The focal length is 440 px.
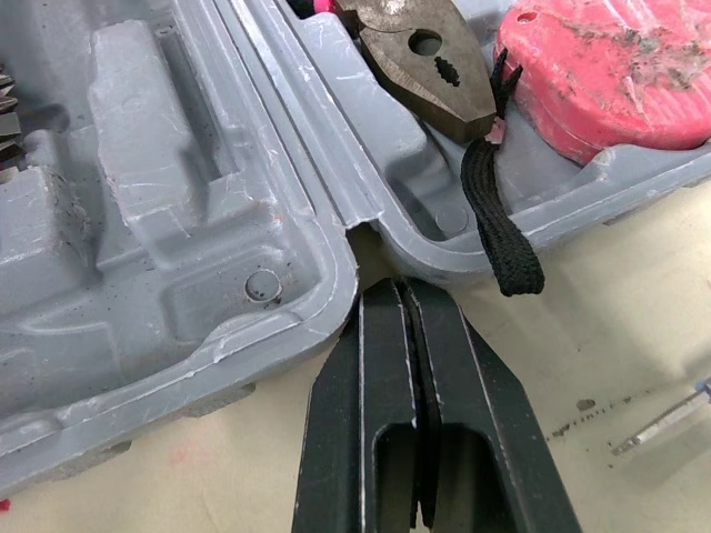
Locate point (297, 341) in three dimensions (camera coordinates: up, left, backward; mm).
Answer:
(-13, 10, -75)

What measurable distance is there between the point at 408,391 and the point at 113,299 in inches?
2.68

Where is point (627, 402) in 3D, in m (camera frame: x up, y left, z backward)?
(-0.029, -0.057, -0.089)

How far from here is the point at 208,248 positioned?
9.7cm

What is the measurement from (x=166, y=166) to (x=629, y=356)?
0.109 m

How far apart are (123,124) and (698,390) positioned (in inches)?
5.49

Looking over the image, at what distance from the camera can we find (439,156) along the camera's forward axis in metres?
0.103

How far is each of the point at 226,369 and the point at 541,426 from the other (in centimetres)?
6.4

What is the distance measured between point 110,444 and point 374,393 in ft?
0.147

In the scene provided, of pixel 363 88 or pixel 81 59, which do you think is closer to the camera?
pixel 363 88

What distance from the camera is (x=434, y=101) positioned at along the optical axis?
101 millimetres

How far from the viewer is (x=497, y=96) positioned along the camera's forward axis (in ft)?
0.362

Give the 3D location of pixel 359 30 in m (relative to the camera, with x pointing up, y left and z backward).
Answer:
(0.063, -0.001, -0.117)

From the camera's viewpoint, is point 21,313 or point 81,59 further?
point 81,59

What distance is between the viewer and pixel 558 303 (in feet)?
0.317

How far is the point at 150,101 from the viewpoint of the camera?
0.103 metres

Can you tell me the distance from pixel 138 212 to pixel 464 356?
71mm

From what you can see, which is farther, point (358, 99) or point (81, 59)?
point (81, 59)

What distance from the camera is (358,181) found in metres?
0.091

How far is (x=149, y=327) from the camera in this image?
9.2cm

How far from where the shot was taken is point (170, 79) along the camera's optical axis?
107mm
